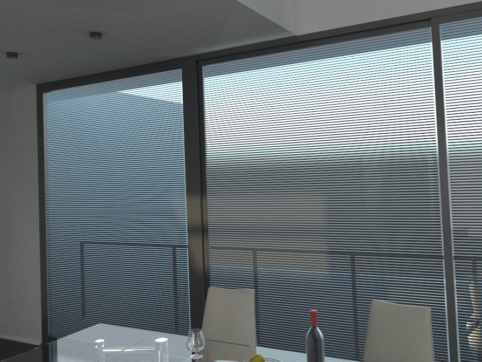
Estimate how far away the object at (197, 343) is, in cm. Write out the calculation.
Opposite edges: (195, 328), (195, 361)
True span ≈ 17.2 cm
Apparent span = 361 - 328 = 33 px
Focal length ≈ 480 px
Distance = focal length * true span / apparent span = 480 * 17.2 / 33 = 250.2 cm
